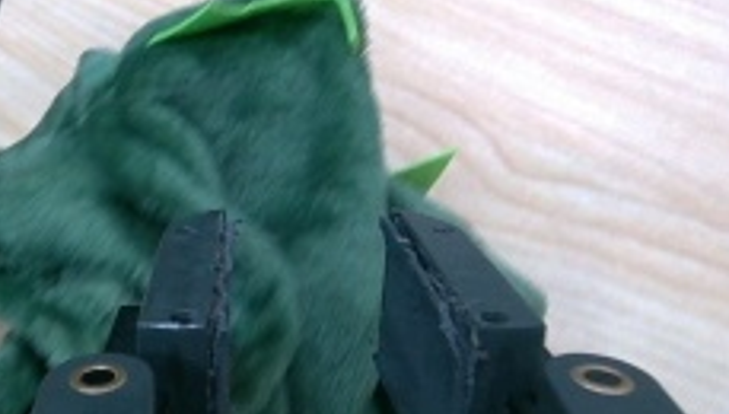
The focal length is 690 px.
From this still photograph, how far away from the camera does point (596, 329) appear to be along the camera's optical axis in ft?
0.629

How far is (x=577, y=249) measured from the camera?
0.208m

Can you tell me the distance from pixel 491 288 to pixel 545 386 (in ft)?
0.041

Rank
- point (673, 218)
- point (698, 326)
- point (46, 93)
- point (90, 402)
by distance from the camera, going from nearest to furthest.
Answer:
1. point (90, 402)
2. point (698, 326)
3. point (673, 218)
4. point (46, 93)

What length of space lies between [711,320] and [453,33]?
13.9 cm

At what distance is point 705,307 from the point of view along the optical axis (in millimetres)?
193

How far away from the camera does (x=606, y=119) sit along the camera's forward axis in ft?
0.784

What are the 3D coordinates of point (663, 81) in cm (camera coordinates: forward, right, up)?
(24.7, 9.6, 4.1)

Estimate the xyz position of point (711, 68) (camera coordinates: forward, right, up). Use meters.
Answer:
(0.248, 0.111, 0.045)

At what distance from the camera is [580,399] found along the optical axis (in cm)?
6.6

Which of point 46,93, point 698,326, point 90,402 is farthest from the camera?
point 46,93

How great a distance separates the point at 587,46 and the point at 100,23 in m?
0.211

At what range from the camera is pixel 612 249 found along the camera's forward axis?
207 millimetres

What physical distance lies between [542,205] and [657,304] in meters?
0.042

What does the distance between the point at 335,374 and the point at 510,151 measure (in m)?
0.127

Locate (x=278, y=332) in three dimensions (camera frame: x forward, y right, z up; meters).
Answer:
(0.115, -0.015, -0.021)

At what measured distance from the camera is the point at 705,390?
0.589 feet

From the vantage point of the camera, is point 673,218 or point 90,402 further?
point 673,218

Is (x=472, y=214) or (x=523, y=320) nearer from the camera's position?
(x=523, y=320)

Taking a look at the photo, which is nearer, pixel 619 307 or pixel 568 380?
pixel 568 380

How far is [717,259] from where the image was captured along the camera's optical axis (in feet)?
0.663

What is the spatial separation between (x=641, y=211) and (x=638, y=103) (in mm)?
45

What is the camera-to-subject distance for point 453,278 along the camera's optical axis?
0.078 metres
